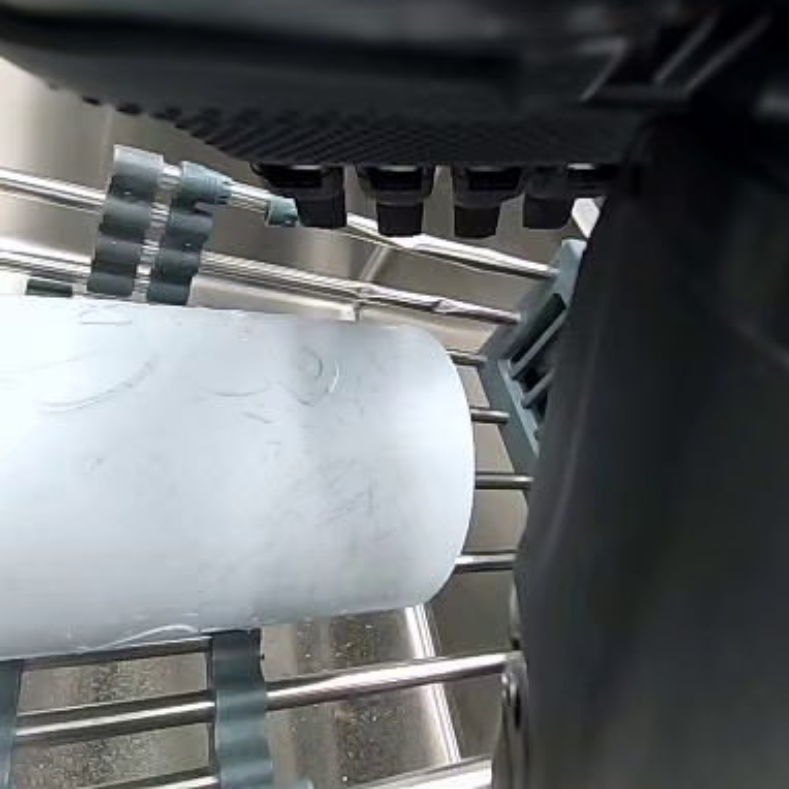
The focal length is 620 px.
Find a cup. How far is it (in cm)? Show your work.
Position in the image: (170, 482)
Opposite edges: (175, 306), (175, 637)
Span in pixels = 637 - 306 = 331 px
Real span: about 6.4 cm
Depth = focal length * real span / span in pixels = 620 * 6.4 / 331 = 12.0 cm
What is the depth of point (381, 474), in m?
0.129
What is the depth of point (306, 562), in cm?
12.3
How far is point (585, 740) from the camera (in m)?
0.063
